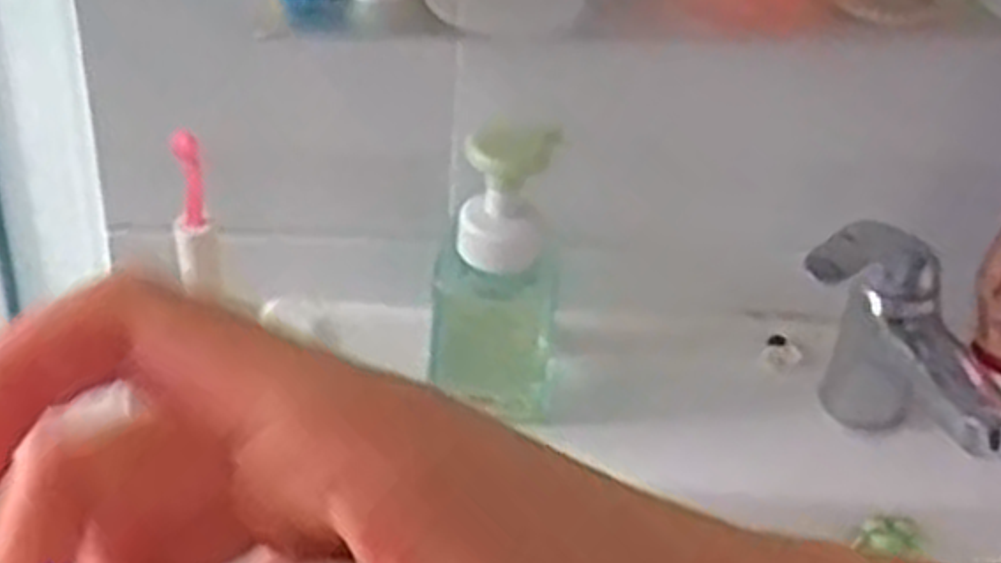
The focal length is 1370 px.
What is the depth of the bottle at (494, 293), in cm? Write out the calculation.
Endpoints: (513, 124), (492, 414)
Actual size ~ 16.3 cm
Apparent size = sqrt((513 - 492)**2 + (414 - 124)**2) = 291 px
Distance from the camera = focal length * actual size / apparent size = 1370 * 16.3 / 291 = 76.7 cm
